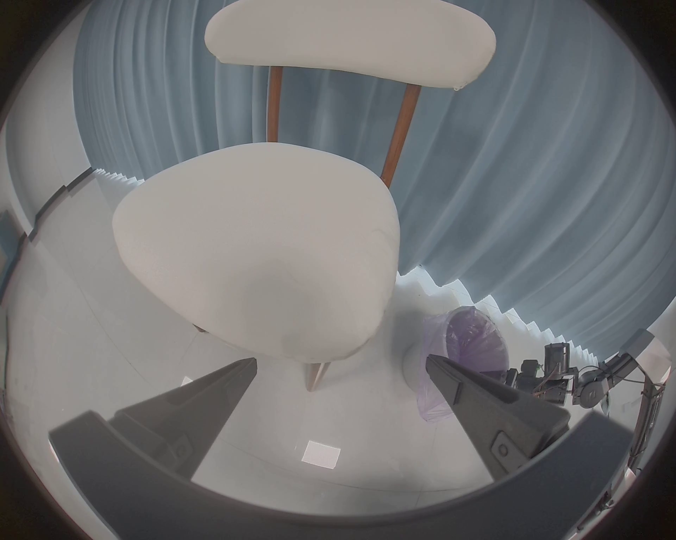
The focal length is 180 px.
From the camera's point of view, how much farther is the surface at (x=284, y=389) than the surface at (x=255, y=322)? Measure in centimetres. Roughly is fine. 32
Is the surface at (x=269, y=416) nearer to the camera than the surface at (x=360, y=303), or the other way round? surface at (x=360, y=303)
Which one is more in the foreground, the surface at (x=329, y=109) or the surface at (x=348, y=294)? surface at (x=348, y=294)
Estimate the true distance between the surface at (x=348, y=294) and the surface at (x=255, y=322). Measure in centimetres. Roughly is fine. 7
Tell me how far it is between the surface at (x=284, y=389) and the surface at (x=329, y=109). Measure in centimetres. Roughly is fine. 74
Tell me how far into the scene the surface at (x=305, y=357) sits, measured from the camera. Measure in centimetres. Roughly is fine. 12
